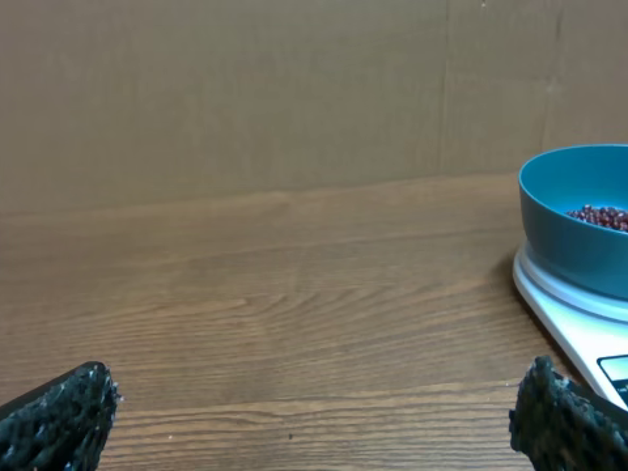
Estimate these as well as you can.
Estimate how far the spot at pixel 533,33 lies from the spot at pixel 306,232 in the physical scene. Reply in plain English. -> I'd say 14.9 inches.
Give me the depth of the spot at pixel 306,232. Reply in plain English. -> The depth is 19.6 inches.
Am I right that the spot at pixel 50,174 is closer to the camera than the spot at pixel 238,242, or not? True or false? -> false
